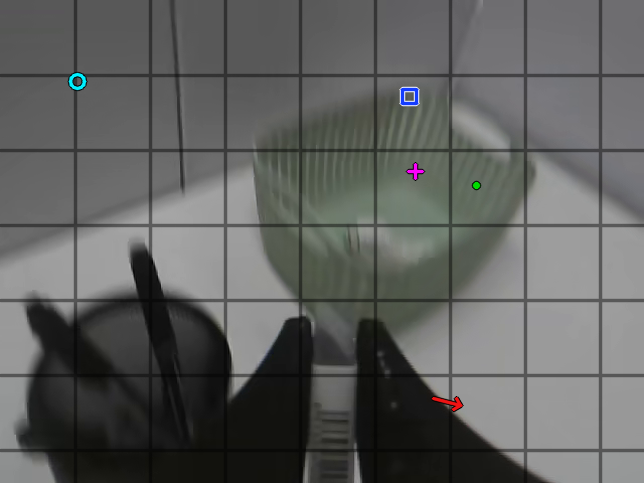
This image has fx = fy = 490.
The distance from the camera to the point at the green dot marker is 45 centimetres.
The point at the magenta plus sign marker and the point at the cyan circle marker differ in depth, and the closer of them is the point at the cyan circle marker.
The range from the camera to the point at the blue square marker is 48 centimetres.
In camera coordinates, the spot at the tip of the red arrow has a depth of 32 centimetres.
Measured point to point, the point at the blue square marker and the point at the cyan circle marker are 28 centimetres apart.
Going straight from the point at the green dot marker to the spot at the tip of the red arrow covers 20 centimetres.
